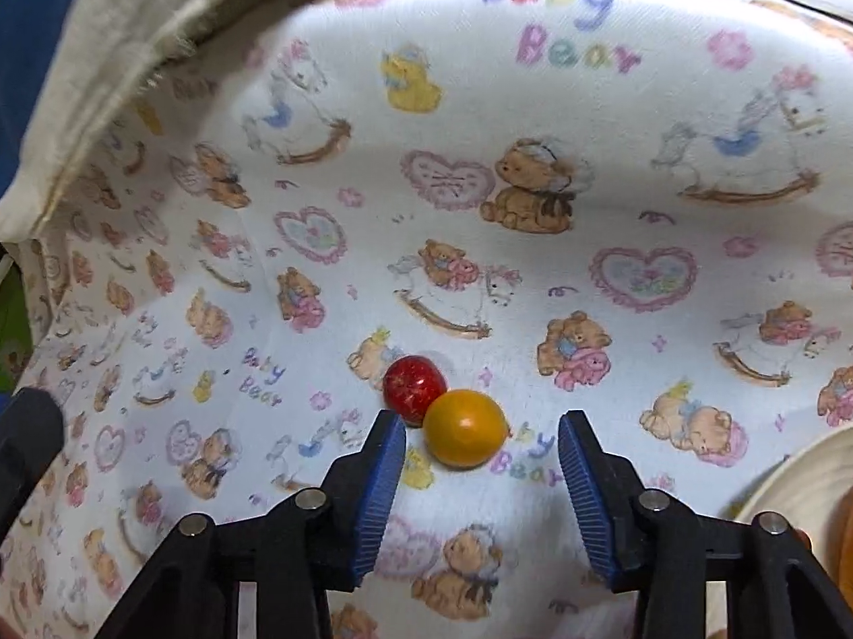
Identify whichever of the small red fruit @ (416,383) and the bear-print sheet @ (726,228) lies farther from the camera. the small red fruit
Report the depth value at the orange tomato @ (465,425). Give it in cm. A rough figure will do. about 14 cm
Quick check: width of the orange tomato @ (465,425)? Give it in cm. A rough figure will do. about 3 cm
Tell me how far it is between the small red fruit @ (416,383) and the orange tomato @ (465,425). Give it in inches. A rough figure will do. about 1 in
